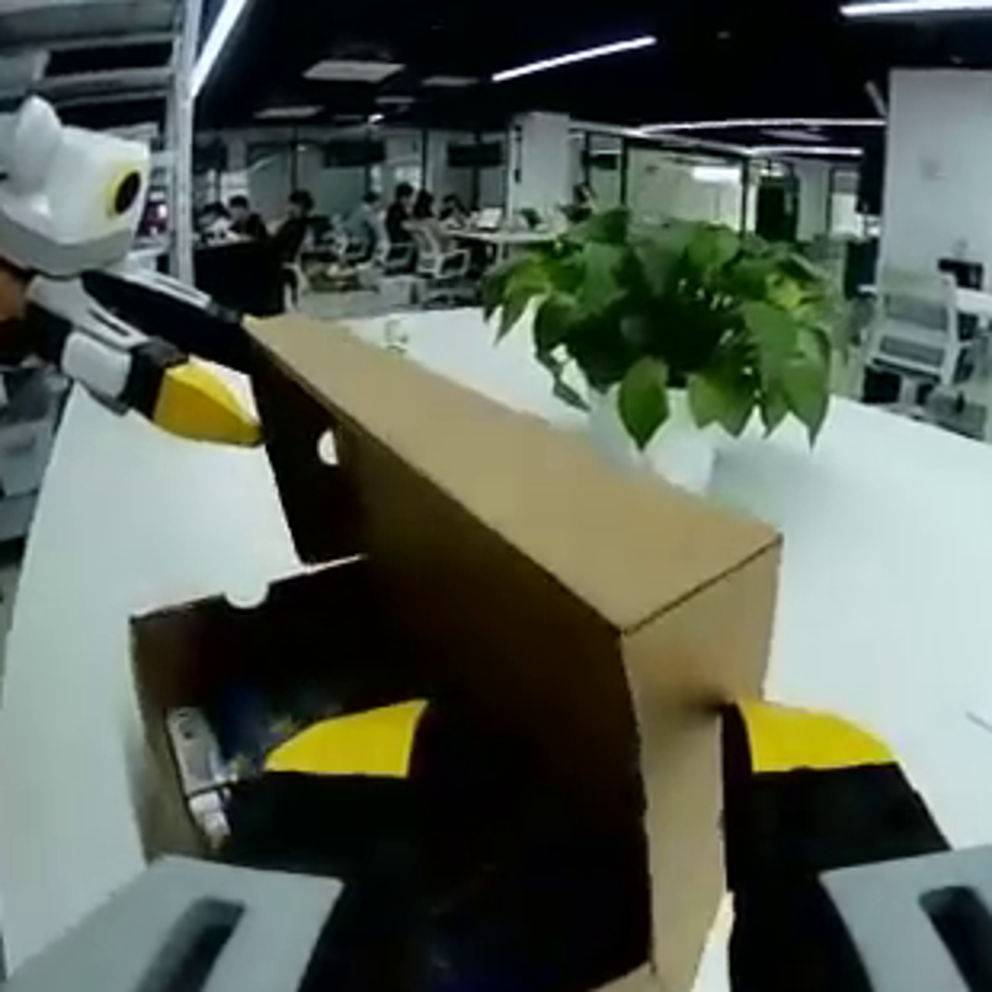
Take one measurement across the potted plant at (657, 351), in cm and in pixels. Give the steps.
Real span ~ 25.3 cm
Opposite edges: (592, 410), (778, 243)
Span in pixels = sqrt((778 - 592)**2 + (410 - 243)**2) = 250 px
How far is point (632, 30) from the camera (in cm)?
488.6
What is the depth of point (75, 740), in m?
0.304
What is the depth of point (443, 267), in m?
5.762
